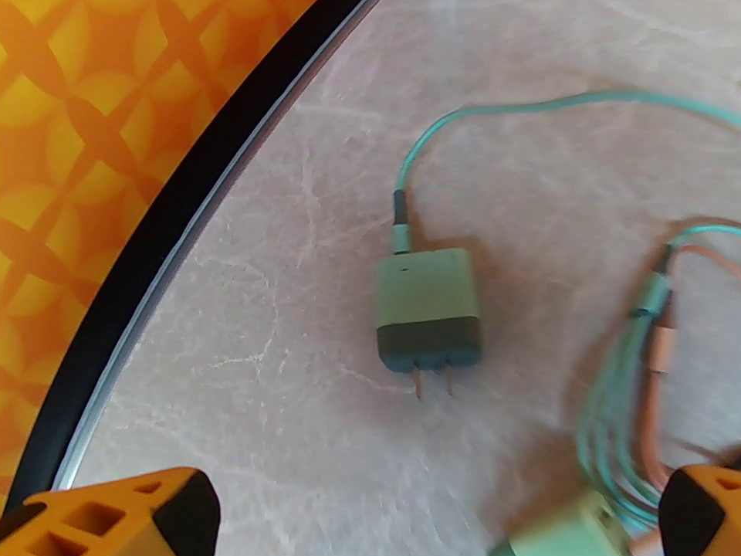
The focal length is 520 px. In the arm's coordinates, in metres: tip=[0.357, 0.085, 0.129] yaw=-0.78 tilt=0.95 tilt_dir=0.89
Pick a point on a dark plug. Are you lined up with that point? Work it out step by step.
Dark plug: pixel (428, 313)
Spot straight below the gripper: (435, 480)
Gap right in the image: about 0.000 m
Gap up in the image: about 0.069 m
Image right, in the arm's axes = (cos(yaw), sin(yaw)) = (cos(-0.78), sin(-0.78)) = (0.711, -0.703)
Image up, in the arm's axes = (-sin(yaw), cos(yaw)) = (0.703, 0.711)
Move = gap right * image right + gap up * image up = 0.000 * (0.711, -0.703) + 0.069 * (0.703, 0.711) = (0.049, 0.049) m
Target = tip + move = (0.357, 0.085) + (0.049, 0.049) = (0.406, 0.134) m
Distance to move = sqrt(0.049^2 + 0.049^2) = 0.069 m
Lined up (within 0.02 m)? 0.069 >= 0.02, so no
